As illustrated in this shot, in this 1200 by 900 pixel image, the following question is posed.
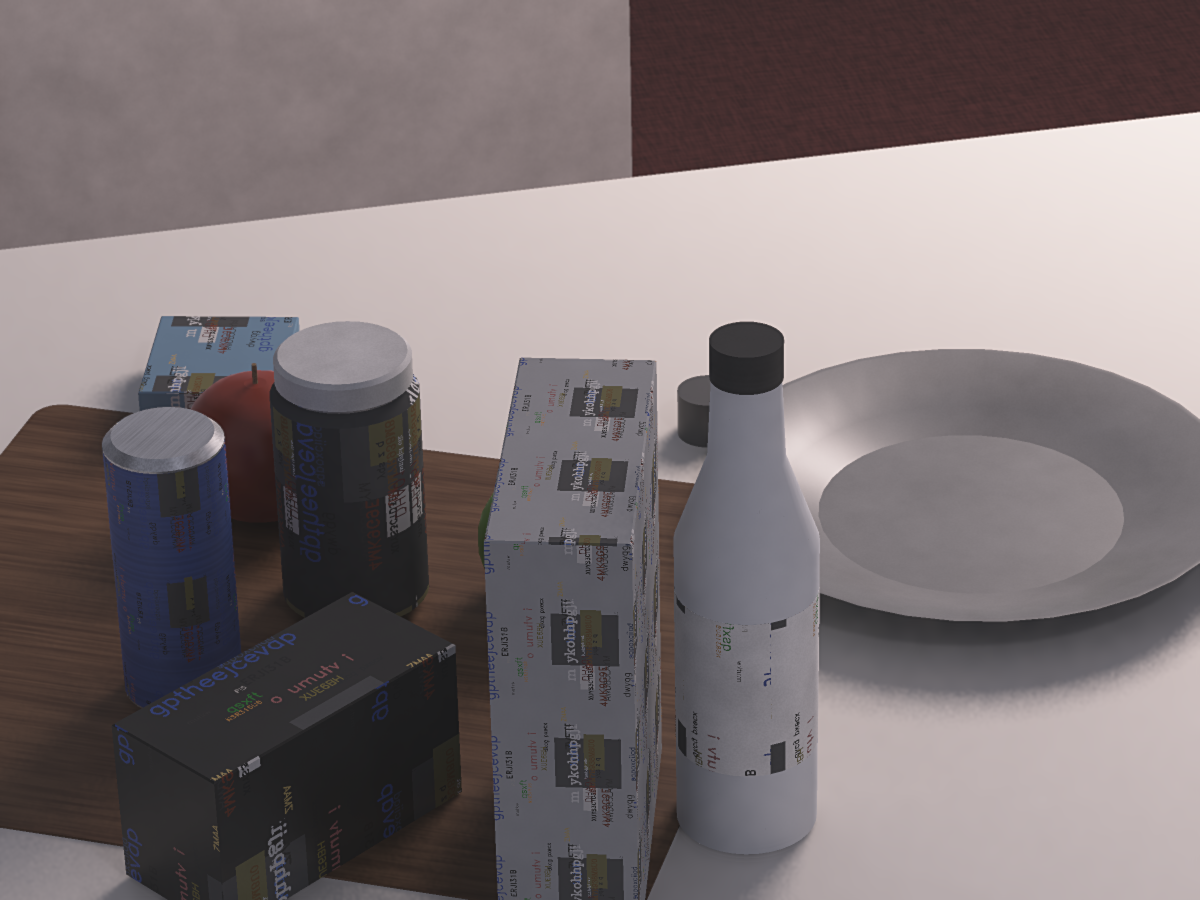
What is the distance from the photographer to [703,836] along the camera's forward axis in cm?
167.8

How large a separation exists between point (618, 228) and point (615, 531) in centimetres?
66.7

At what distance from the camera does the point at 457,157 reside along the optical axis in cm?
352.5

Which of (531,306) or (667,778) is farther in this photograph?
(531,306)

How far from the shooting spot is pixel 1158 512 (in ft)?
6.194

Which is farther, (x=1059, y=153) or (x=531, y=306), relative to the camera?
(x=1059, y=153)

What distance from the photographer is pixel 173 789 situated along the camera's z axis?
161.6 centimetres

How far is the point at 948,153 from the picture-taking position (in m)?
2.247

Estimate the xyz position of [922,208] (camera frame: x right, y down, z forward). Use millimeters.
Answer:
(178, -133, 2189)

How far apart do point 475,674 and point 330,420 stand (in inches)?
5.27

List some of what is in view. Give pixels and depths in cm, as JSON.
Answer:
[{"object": "can", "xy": [170, 548], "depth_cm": 172.0}, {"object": "jar", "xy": [349, 468], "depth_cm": 177.8}]

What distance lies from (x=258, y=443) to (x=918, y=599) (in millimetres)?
318

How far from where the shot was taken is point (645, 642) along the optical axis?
1.612m

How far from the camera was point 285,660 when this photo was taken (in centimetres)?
166.8

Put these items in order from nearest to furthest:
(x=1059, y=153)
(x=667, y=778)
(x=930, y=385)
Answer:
1. (x=667, y=778)
2. (x=930, y=385)
3. (x=1059, y=153)

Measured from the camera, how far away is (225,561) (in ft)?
5.715

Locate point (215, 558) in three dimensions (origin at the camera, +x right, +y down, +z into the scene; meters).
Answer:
(-0.168, 0.047, 1.734)

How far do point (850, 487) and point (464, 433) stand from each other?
0.658 ft
